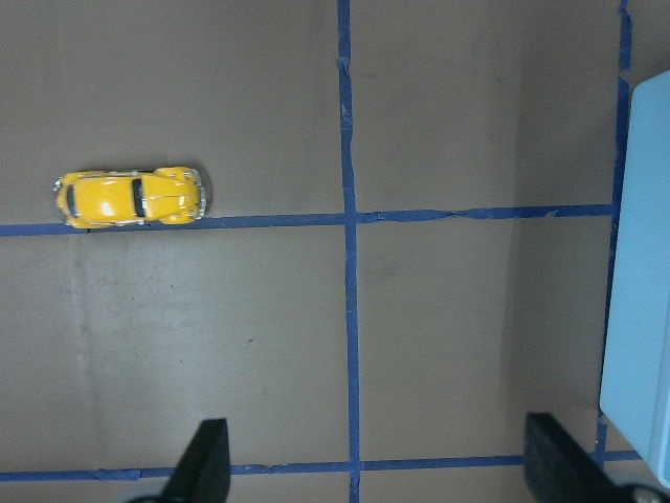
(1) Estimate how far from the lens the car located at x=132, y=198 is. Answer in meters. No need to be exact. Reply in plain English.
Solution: The car located at x=132, y=198 lies at roughly 0.40 meters from the camera.
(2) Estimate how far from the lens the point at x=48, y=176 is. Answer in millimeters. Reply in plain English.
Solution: The camera is separated from the point at x=48, y=176 by 421 millimeters.
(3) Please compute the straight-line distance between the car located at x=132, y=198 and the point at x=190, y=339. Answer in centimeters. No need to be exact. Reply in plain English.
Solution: The distance of the car located at x=132, y=198 from the point at x=190, y=339 is about 14 centimeters.
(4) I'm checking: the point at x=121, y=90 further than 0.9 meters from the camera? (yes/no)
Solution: No
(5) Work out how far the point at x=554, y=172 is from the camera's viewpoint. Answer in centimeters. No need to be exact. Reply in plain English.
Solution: Seen from the camera, the point at x=554, y=172 lies at a depth of 42 centimeters.
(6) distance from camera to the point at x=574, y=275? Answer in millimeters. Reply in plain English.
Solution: The distance between the lens and the point at x=574, y=275 is 440 millimeters.
